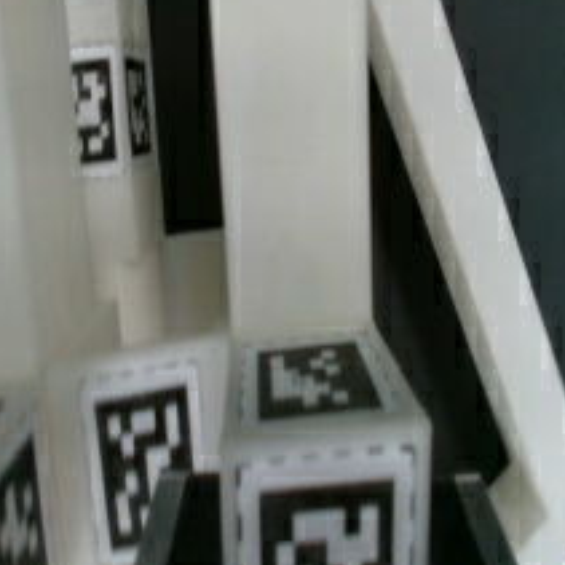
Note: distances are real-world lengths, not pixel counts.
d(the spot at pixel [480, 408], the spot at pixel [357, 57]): 0.152 metres
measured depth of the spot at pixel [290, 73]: 0.083 metres
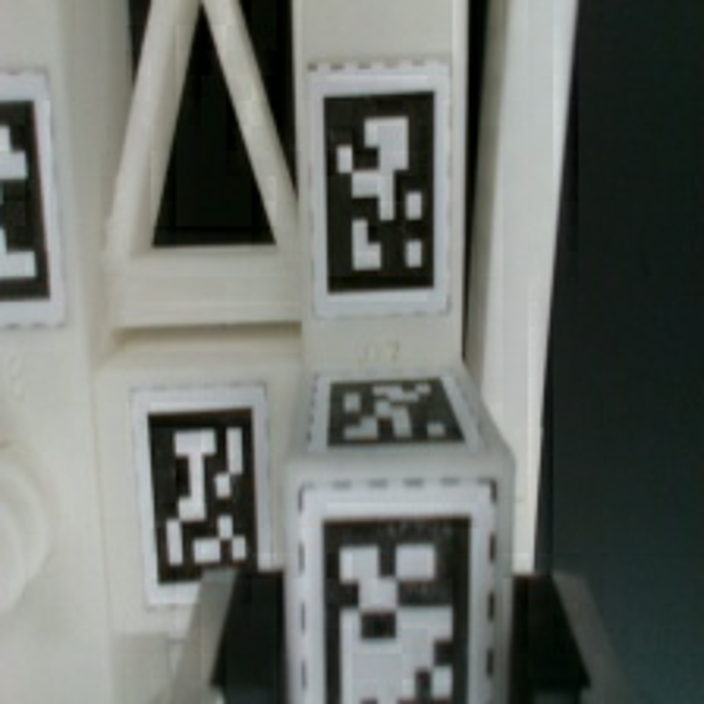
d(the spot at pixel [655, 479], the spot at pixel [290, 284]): 0.162 metres
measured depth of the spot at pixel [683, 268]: 0.185 metres
